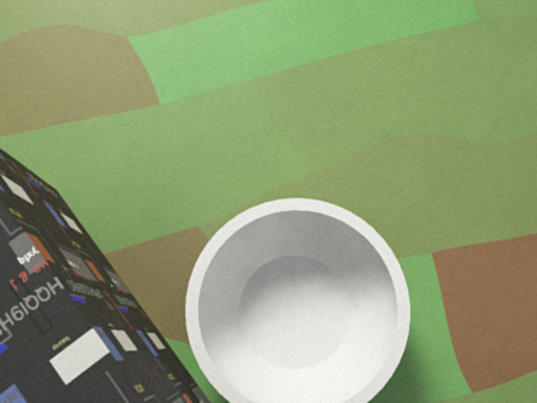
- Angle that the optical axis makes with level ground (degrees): 78
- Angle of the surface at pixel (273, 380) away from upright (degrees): 47
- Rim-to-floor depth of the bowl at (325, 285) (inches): 1.0
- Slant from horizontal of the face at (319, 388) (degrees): 50
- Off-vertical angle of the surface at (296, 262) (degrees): 90
